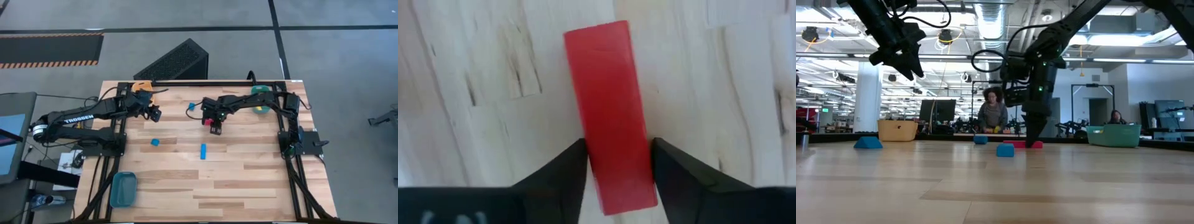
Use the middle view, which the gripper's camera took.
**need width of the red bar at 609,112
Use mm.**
29 mm

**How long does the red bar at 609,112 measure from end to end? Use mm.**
88 mm

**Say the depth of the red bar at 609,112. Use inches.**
3.6 in

